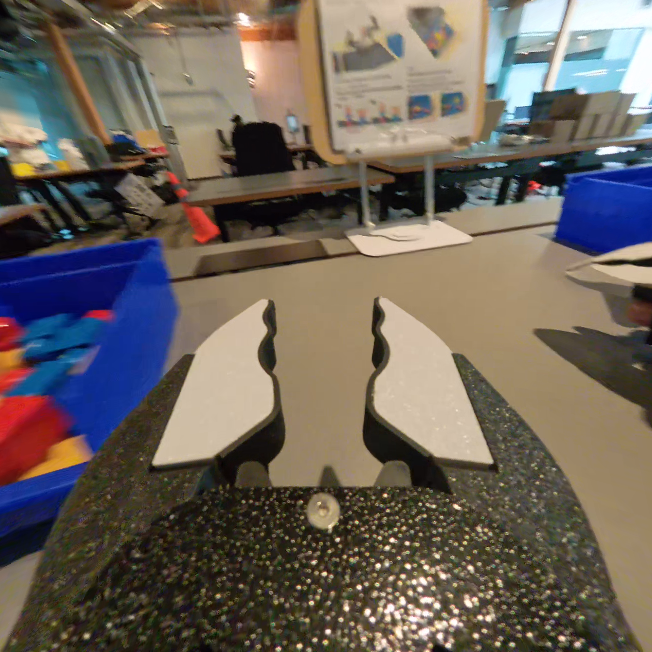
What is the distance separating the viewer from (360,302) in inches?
15.29

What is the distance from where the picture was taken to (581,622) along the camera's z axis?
40mm

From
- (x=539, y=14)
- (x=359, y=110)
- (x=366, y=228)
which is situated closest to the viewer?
(x=359, y=110)

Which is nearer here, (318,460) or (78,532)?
(78,532)

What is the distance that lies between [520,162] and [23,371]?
253.2cm

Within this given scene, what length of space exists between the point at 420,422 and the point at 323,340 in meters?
0.257

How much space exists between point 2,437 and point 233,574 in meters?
0.235

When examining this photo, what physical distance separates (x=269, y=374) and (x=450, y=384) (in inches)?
2.17

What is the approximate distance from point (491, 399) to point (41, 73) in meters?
7.982

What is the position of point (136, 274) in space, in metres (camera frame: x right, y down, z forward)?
(-0.182, -0.049, 0.263)

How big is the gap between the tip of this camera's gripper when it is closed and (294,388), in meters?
0.148

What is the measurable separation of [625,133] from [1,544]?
3.545 metres

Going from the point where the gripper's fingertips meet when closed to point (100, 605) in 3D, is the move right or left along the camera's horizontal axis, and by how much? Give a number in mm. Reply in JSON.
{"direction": "left", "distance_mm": 32}

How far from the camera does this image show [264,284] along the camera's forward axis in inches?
17.98

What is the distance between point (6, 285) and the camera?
33.2 cm

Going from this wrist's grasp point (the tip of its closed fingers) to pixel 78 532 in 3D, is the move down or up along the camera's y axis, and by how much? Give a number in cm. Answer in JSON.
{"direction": "down", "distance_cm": 4.7}

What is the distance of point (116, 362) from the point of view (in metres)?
0.195

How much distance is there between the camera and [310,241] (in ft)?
1.979

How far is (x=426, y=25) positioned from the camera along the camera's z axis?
46.1 cm

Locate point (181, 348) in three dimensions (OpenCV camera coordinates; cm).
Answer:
(-17.6, 2.7, 33.3)

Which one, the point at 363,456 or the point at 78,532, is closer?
the point at 78,532

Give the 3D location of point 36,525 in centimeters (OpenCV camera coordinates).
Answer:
(-19.9, 13.7, 18.8)

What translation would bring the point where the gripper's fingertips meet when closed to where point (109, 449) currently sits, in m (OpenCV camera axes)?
(-0.050, 0.038, -0.081)

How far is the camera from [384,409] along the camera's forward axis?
0.244 ft

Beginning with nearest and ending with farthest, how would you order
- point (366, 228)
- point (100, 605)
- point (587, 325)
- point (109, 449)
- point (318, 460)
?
point (100, 605) → point (109, 449) → point (318, 460) → point (587, 325) → point (366, 228)

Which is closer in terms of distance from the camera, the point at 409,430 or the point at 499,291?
the point at 409,430

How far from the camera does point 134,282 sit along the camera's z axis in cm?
25.1
